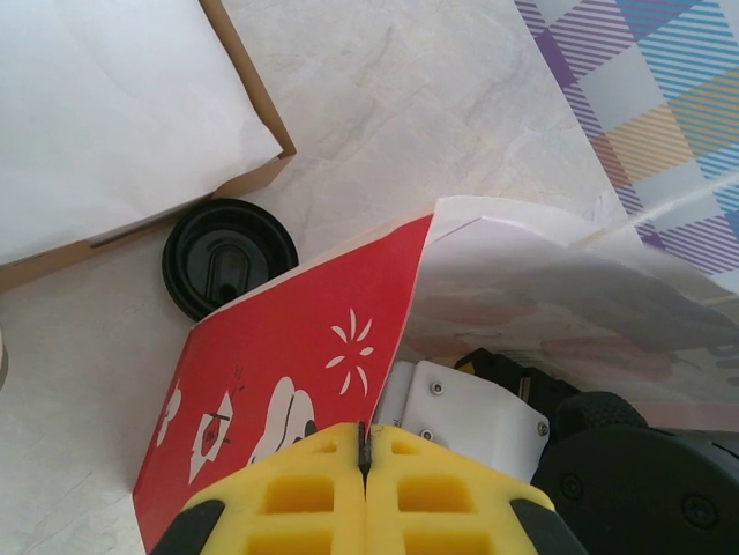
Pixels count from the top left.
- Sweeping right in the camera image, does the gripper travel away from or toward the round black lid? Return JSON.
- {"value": "away from"}
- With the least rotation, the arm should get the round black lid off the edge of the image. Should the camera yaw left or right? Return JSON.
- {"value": "right"}
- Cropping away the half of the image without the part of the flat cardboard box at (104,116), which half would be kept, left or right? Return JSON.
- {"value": "left"}
